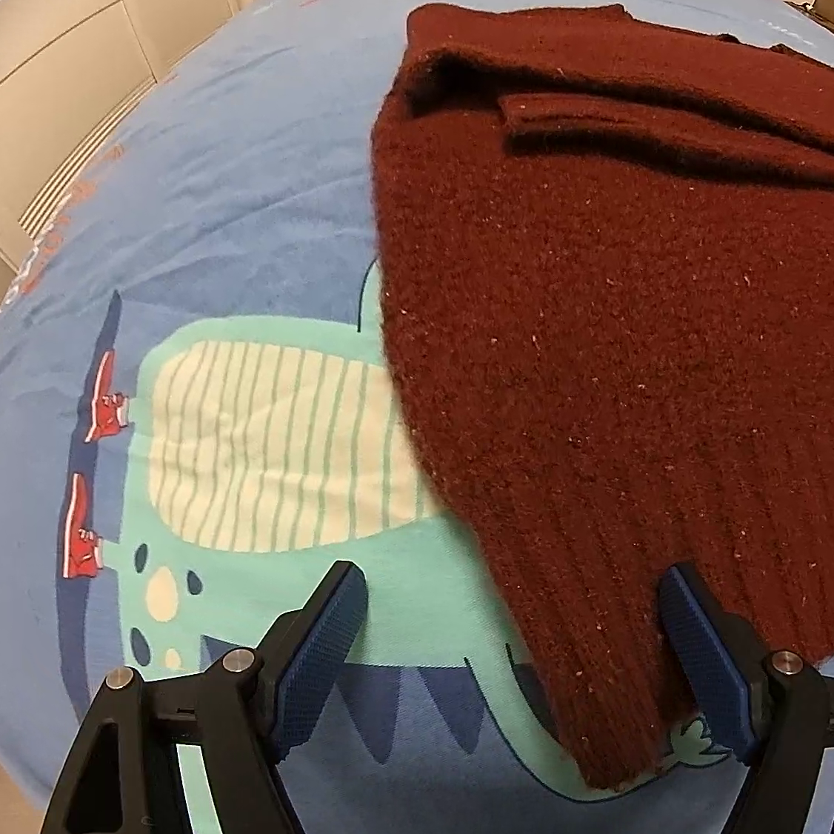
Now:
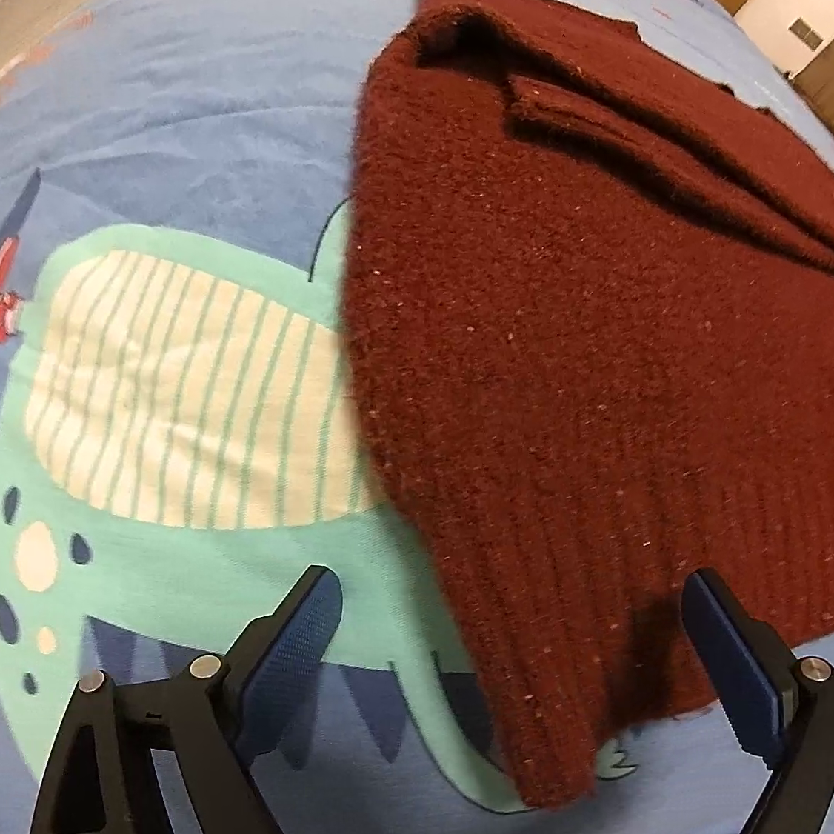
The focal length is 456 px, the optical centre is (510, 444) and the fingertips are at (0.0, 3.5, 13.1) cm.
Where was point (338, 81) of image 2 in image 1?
[351, 153]
